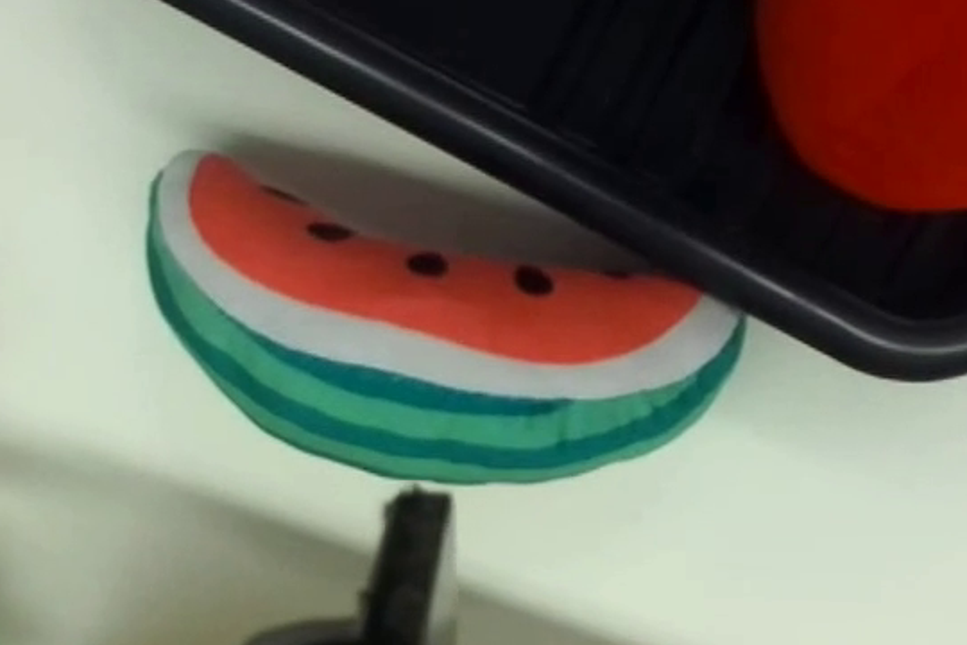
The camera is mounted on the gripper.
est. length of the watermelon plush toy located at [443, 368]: 119mm
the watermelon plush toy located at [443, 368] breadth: 48mm
